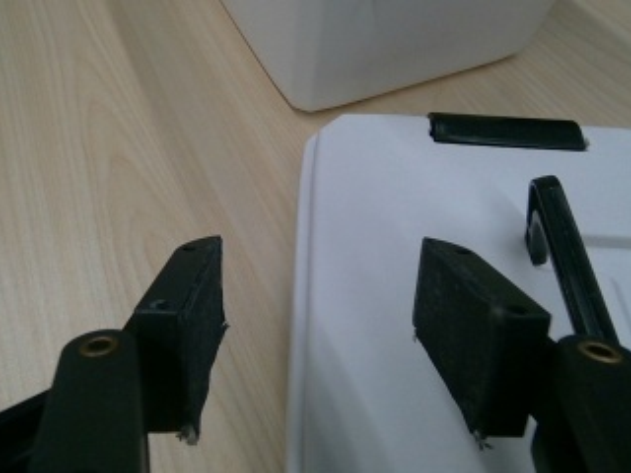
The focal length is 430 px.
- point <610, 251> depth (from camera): 0.18 m.
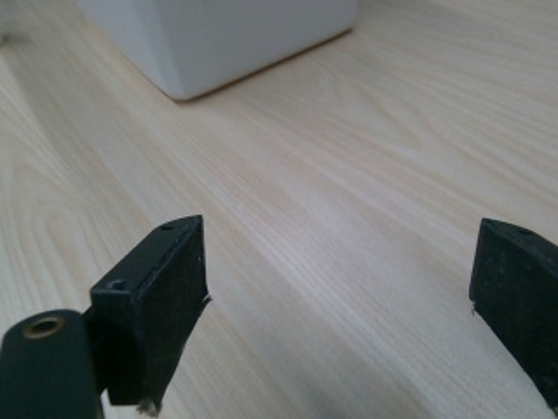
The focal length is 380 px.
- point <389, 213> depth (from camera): 0.17 m.
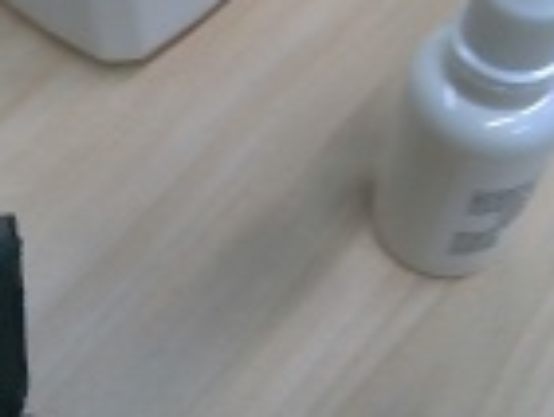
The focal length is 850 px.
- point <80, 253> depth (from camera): 0.19 m.
